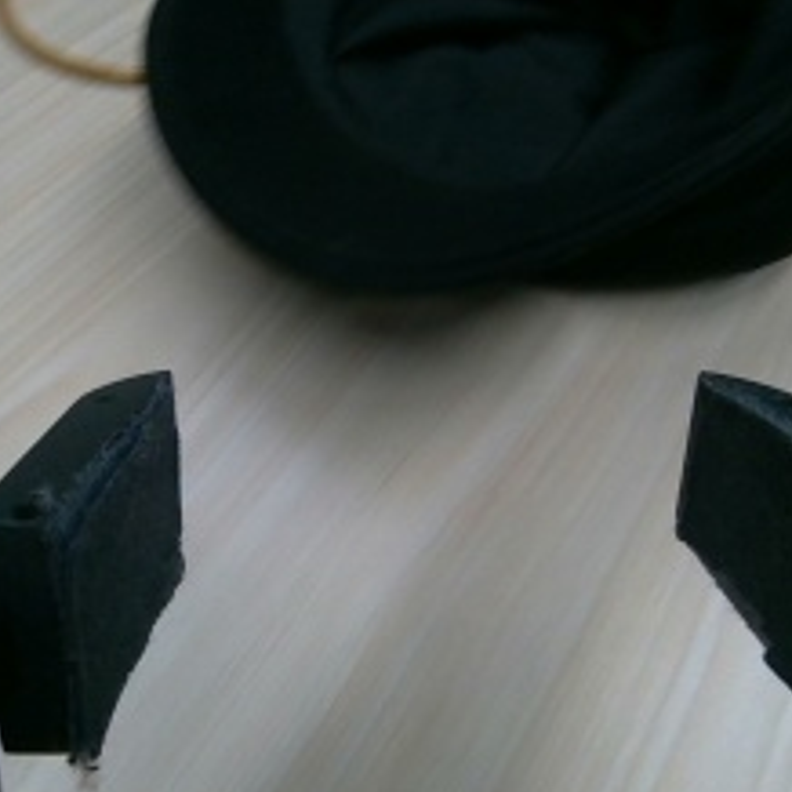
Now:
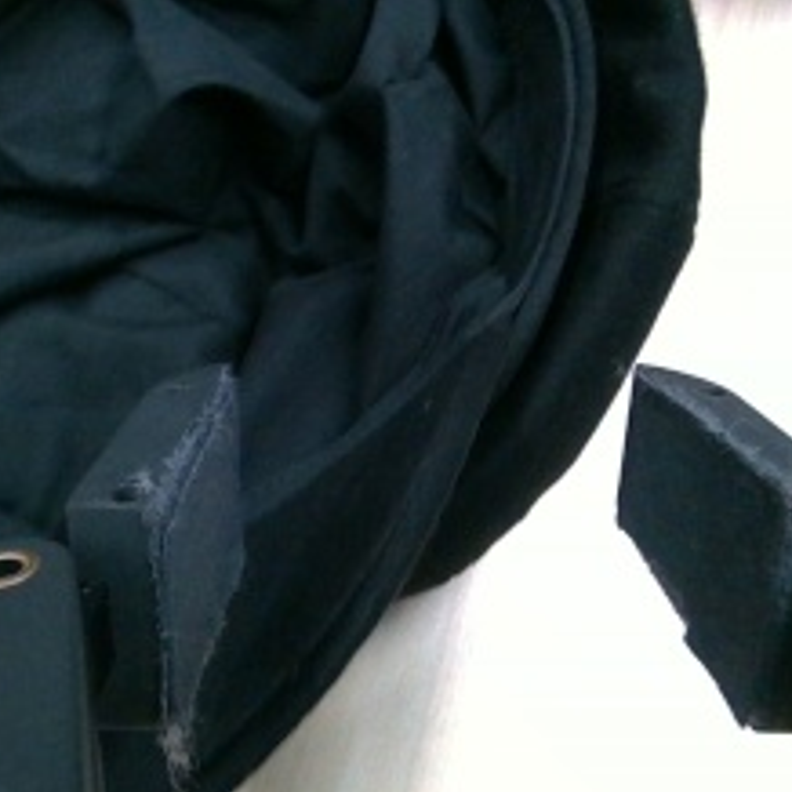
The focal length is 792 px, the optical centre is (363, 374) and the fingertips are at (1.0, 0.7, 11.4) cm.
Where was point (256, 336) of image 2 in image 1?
[621, 85]
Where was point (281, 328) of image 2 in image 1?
[637, 88]
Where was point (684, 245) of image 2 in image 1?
out of view
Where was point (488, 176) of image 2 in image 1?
out of view
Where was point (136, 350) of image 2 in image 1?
[524, 77]
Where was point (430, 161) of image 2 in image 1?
out of view
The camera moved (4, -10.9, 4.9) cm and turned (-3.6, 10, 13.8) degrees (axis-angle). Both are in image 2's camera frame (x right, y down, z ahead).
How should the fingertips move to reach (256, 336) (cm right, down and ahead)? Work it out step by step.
Match in image 1: (621, 85)
Lens distortion: small
With the camera's turn undone = (621, 85) rotated by (3.6, -10, -13.8) degrees = (400, 1)
Shift in y = 1 − 336 = -335 px
Pixels from centre = 1 − 374 = -373 px
Depth = (focal length × move down − pixels from centre × move ahead) / shift = (792 × (-10.9) − (-373) × 4.9) / (-335) = (-8632.8 − (-1827.7)) / (-335) = -6805.1 / (-335) = 20.3 cm
Right of the camera = (x − centre x) × depth / focal length = (256 − 363) × 20.3 / 792 = -2.7 cm
Down from the camera = (y − centre y) × depth / focal length = (336 − 374) × 20.3 / 792 = -1.0 cm
Offset = (right, down, depth) − fingertips = (-2.7, -1.0, 20.3) − (1.0, 0.7, 11.4) = (-3.7, -1.7, 8.9) cm
Between the fingers? no
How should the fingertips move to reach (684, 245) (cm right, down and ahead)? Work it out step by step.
Match in image 1: out of view, so can't triangulate
Depth by eye ≈ 16.4 cm
Right of the camera = (x − centre x) × depth / focal length = (684 − 363) × 16.4 / 792 = 6.6 cm
Down from the camera = (y − centre y) × depth / focal length = (245 − 374) × 16.4 / 792 = -2.7 cm
Offset = (right, down, depth) − fingertips = (6.6, -2.7, 16.4) − (1.0, 0.7, 11.4) = (5.6, -3.4, 5.0) cm
Between the fingers? no
